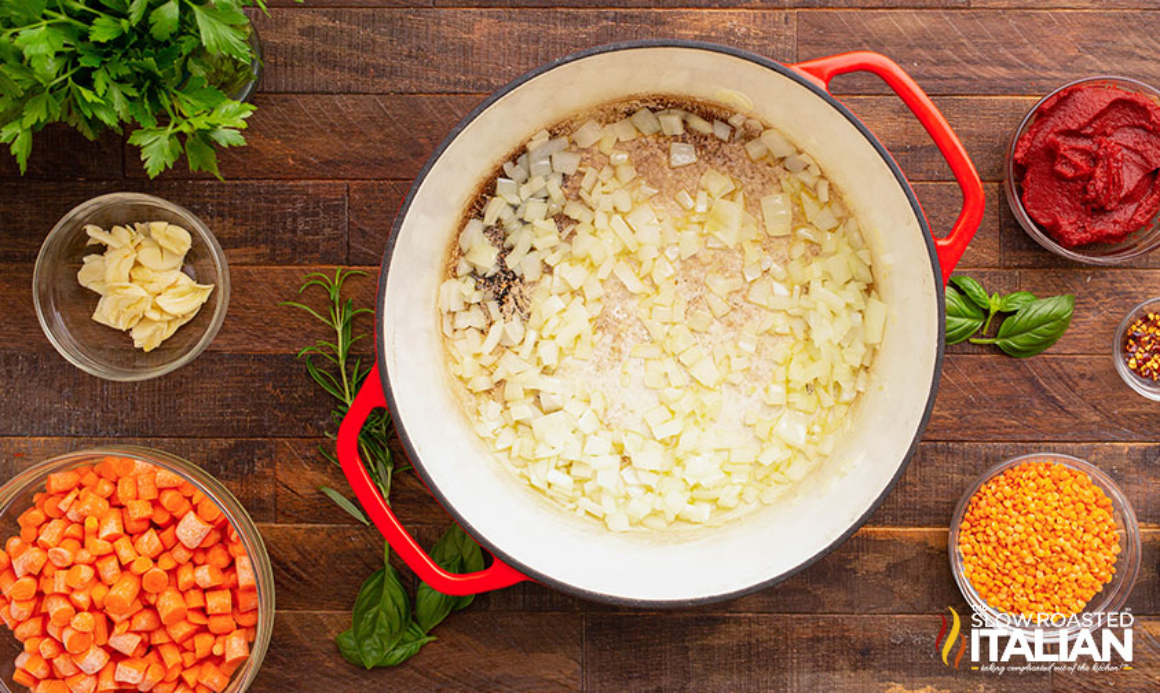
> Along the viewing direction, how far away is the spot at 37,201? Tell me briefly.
From the lens, the spot at 37,201 is about 533 mm away.
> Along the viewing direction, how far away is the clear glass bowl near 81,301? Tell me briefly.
From the lens, the clear glass bowl near 81,301 is about 528 mm away.
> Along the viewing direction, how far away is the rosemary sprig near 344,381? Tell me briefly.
From the lens, the rosemary sprig near 344,381 is about 515 mm away.
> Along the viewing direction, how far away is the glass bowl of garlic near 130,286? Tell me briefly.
From the lens, the glass bowl of garlic near 130,286 is about 509 mm away.
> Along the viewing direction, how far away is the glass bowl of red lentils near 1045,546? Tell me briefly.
From the lens, the glass bowl of red lentils near 1045,546 is about 522 mm away.
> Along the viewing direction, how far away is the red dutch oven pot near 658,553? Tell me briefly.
From the lens, the red dutch oven pot near 658,553 is about 510 mm away.
